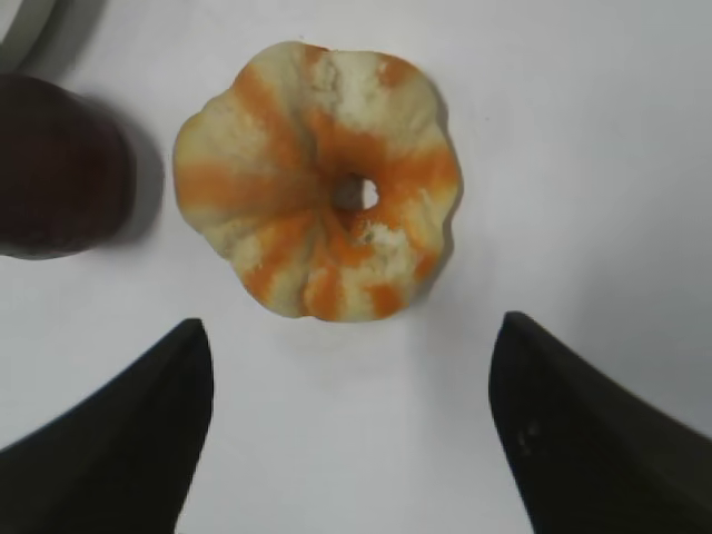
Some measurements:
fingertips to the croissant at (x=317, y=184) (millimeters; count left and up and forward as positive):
[11, 14, 84]
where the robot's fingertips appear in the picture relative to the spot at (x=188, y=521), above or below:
above
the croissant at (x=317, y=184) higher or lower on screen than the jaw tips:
higher
